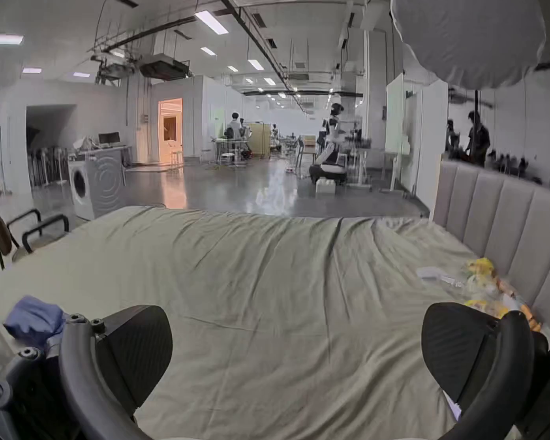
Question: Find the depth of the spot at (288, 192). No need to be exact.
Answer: 369 centimeters

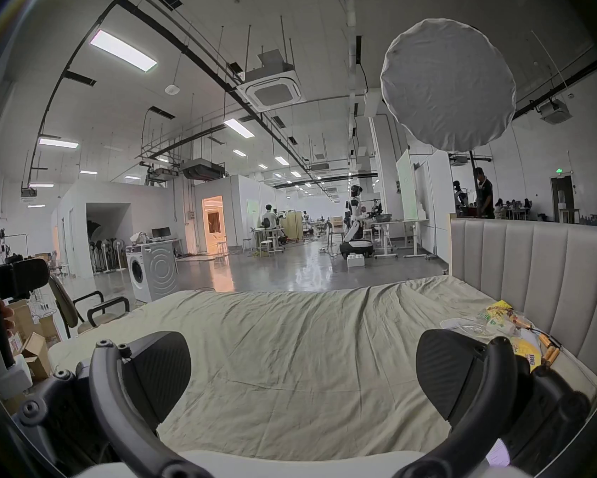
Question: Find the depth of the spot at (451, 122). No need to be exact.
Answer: 82 centimeters

